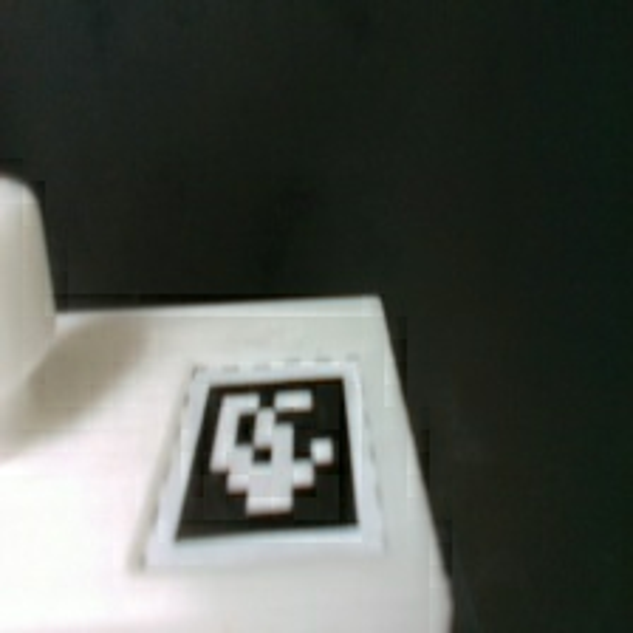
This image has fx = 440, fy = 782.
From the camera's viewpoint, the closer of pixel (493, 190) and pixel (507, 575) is pixel (493, 190).
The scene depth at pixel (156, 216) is 13.0 cm.
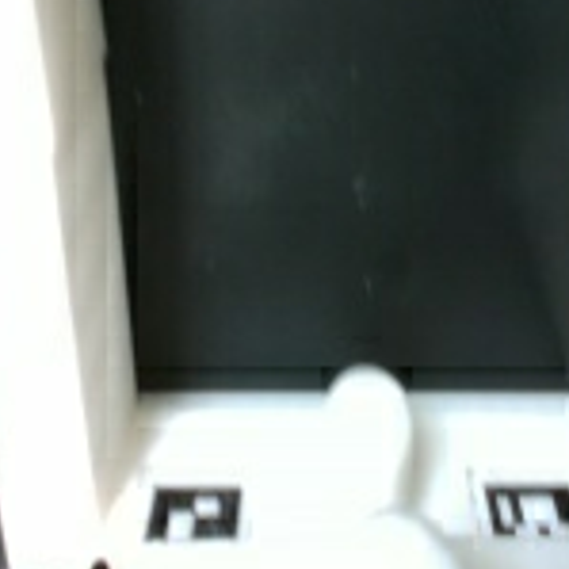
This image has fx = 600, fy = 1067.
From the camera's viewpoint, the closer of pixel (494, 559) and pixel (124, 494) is pixel (494, 559).
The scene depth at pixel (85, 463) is 12.9 cm.
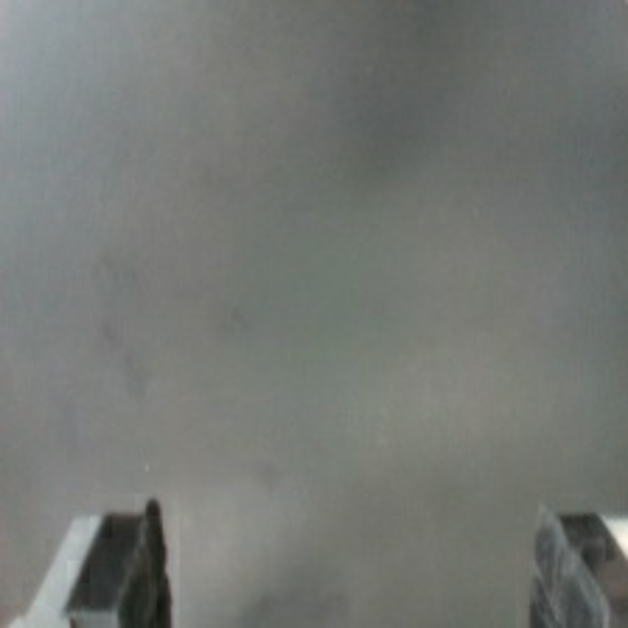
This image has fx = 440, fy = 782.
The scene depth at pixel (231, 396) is 13.4 cm.
